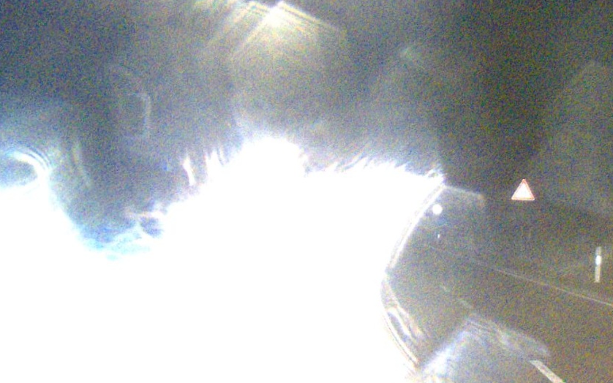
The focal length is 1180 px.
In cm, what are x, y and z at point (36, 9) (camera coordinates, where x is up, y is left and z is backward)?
(244, 376, -1726)

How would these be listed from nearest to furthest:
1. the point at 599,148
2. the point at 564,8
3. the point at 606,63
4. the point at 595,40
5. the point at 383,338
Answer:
the point at 383,338 → the point at 599,148 → the point at 606,63 → the point at 595,40 → the point at 564,8

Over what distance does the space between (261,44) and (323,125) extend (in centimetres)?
210

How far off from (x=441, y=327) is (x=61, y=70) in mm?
6780

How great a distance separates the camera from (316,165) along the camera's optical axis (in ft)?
83.4

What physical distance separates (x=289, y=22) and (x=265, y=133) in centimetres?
231

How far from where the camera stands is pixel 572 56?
52.5 metres

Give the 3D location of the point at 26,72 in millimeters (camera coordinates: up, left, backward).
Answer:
(1593, 3912, -17360)

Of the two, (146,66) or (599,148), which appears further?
(599,148)

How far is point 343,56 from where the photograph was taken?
25543mm

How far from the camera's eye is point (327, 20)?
25262mm

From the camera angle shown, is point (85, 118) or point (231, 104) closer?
point (85, 118)

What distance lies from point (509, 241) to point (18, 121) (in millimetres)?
28331

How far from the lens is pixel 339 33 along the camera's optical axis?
2540 centimetres

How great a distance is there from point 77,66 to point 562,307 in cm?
2883

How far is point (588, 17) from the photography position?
2066 inches

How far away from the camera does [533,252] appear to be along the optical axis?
43.0m

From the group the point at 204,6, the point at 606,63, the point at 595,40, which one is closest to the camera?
the point at 204,6

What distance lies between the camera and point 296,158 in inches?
1002

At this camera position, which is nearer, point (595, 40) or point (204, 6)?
point (204, 6)

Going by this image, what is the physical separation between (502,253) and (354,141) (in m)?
19.1

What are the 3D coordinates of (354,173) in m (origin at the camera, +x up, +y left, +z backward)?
(0.37, -1.04, -25.52)

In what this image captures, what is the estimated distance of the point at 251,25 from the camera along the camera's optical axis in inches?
998
